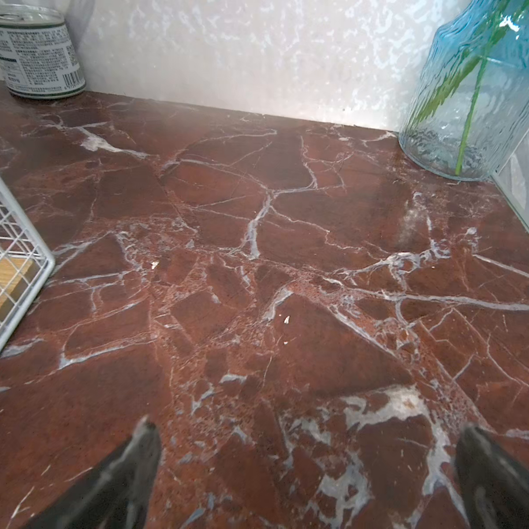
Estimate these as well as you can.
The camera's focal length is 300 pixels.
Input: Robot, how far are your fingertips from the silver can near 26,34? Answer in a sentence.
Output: The silver can near 26,34 is 0.421 m away.
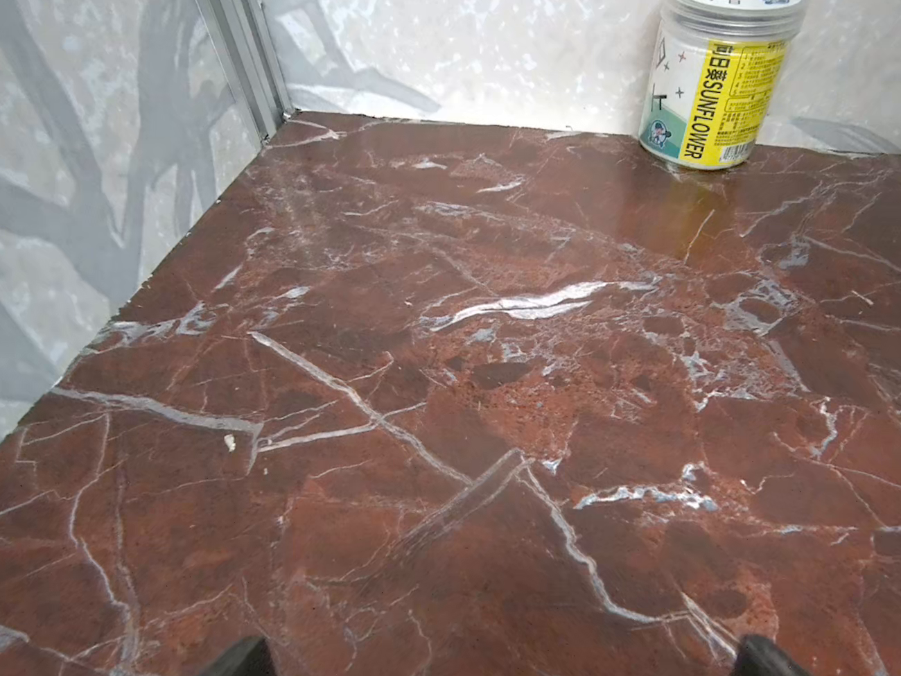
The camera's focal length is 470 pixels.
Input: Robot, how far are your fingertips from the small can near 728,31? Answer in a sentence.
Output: The small can near 728,31 is 0.329 m away.
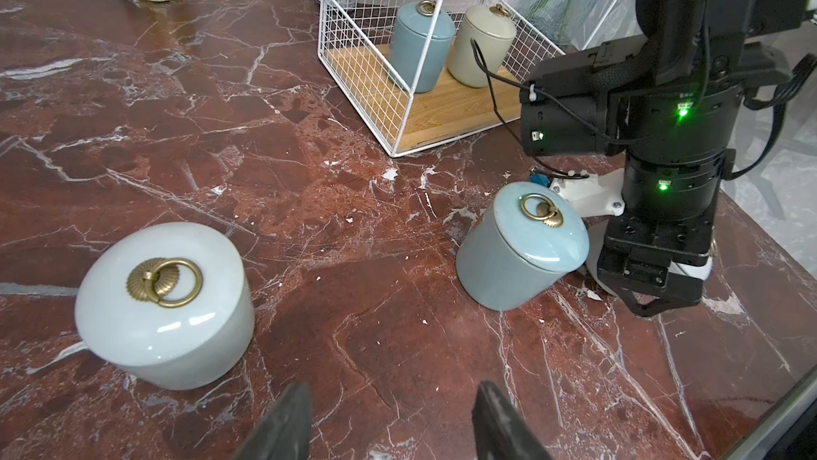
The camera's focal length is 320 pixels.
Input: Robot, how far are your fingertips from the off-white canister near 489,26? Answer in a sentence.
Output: The off-white canister near 489,26 is 0.447 m away.
